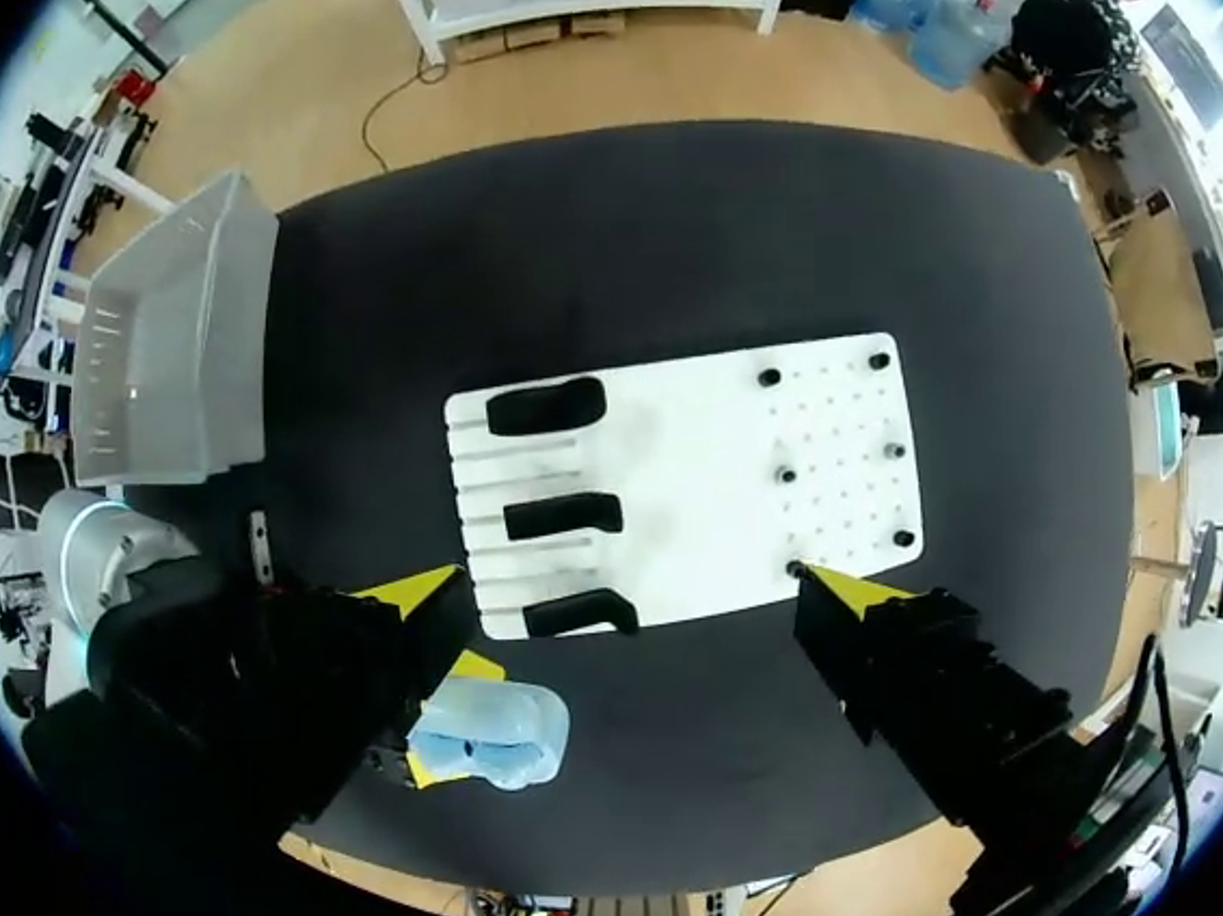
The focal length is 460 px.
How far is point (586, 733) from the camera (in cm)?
25.7
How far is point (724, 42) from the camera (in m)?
1.143
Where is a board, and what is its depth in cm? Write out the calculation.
Pixel: (699, 461)
Endpoints: (669, 362), (704, 617)
Apparent size = sqrt((704 - 669)^2 + (617 - 362)^2) = 257 px
Physical size ≈ 15.8 cm
Depth = focal length * physical size / apparent size = 460 * 15.8 / 257 = 28.3 cm
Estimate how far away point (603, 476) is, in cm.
26.5
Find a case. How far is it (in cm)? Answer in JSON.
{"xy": [493, 737], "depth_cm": 8.8}
